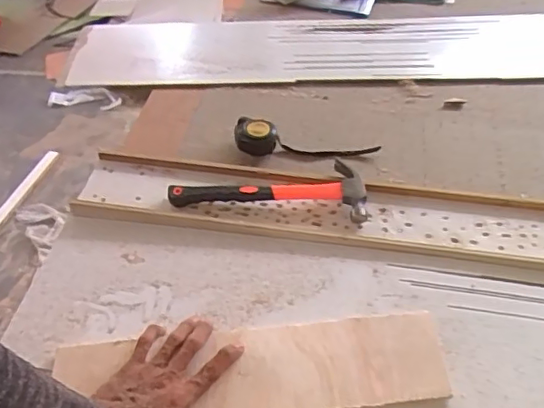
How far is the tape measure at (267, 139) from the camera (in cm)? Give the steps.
Edge pixels: (237, 119), (378, 151)
Real size across the view ≈ 21.8 cm
Size in the image = √((378 - 237)² + (151 - 119)²) = 145 px
Focal length ≈ 560 px
Distance from the camera = focal length × real size / size in the image = 560 × 21.8 / 145 = 84.2 cm
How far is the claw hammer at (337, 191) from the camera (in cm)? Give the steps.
Edge pixels: (170, 185), (366, 203)
Real size across the view ≈ 27.3 cm
Size in the image = √((366 - 170)² + (203 - 185)²) = 197 px
Distance from the camera = focal length × real size / size in the image = 560 × 27.3 / 197 = 77.6 cm
